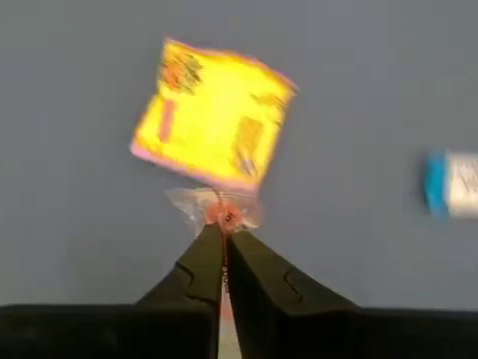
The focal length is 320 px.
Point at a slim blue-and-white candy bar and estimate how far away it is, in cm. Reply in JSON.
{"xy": [468, 178], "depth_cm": 19.1}
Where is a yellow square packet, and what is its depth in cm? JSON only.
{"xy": [207, 133], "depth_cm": 18.2}
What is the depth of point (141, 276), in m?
0.209
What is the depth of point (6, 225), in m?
0.203
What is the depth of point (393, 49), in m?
0.185
